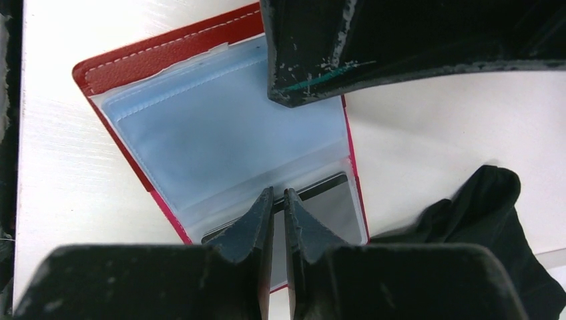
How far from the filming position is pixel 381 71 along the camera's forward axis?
83 millimetres

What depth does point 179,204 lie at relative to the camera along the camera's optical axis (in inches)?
5.30

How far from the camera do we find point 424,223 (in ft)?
0.668

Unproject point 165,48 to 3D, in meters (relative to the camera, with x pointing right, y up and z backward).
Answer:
(-0.045, 0.044, -0.112)

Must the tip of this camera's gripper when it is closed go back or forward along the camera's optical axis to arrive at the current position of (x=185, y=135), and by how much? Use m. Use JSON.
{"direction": "back", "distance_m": 0.027}

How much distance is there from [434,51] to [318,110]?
7.2 cm

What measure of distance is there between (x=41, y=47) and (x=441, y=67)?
129 millimetres

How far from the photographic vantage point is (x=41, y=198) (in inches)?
4.80

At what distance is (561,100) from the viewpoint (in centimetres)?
20.5

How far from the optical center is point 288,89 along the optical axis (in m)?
0.109

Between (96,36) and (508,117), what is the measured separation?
24.0 centimetres

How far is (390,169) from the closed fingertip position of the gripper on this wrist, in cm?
7.6

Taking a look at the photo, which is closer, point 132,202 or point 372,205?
point 132,202

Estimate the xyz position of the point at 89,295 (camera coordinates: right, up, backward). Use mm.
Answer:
(-21, -14, -31)

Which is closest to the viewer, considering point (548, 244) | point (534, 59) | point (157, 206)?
point (534, 59)

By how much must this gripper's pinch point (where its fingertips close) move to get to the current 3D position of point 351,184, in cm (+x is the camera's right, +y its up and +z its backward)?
(4.2, 0.3, -1.6)

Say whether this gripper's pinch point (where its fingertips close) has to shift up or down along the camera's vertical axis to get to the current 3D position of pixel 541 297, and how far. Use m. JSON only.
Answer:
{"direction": "down", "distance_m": 0.102}

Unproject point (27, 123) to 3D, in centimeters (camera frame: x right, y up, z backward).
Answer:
(-9.7, 1.4, -10.9)

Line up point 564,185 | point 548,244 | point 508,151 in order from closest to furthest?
1. point 508,151
2. point 564,185
3. point 548,244

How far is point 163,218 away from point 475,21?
0.468 feet

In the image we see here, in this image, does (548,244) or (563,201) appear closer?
(563,201)

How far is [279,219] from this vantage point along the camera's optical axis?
101 millimetres

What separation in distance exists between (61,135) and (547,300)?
14.81 inches

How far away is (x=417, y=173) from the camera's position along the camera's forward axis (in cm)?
18.8

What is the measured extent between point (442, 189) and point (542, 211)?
140 millimetres

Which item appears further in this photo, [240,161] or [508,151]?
[508,151]

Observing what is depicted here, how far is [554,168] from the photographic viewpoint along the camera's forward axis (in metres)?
0.239
